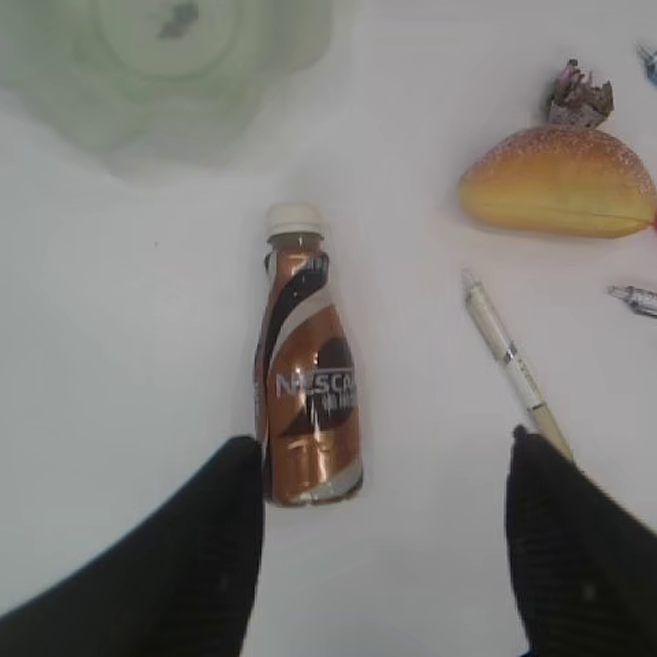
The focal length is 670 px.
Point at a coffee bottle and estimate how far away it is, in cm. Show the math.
Location: (305, 372)
Edge pixels: (289, 203), (313, 502)
Size in the image = √((313 - 289)² + (502 - 203)²) = 300 px
Real size ≈ 16.5 cm
Distance from the camera = focal length × real size / size in the image = 670 × 16.5 / 300 = 36.9 cm
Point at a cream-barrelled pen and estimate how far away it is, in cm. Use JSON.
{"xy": [478, 304], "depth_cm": 41.7}
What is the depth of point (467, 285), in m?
0.43
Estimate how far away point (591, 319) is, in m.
0.43
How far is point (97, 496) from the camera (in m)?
0.40
